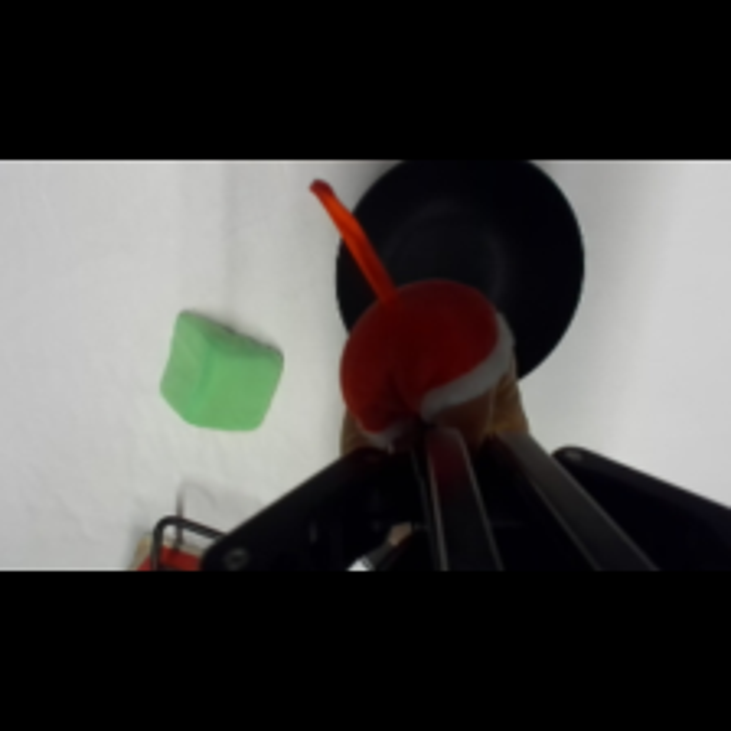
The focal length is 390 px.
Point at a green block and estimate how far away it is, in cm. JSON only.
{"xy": [223, 380], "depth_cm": 32.4}
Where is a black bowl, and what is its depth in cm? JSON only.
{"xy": [504, 230], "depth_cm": 32.5}
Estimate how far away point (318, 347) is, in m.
0.359
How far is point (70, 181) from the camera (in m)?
0.333
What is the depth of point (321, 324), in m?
0.354
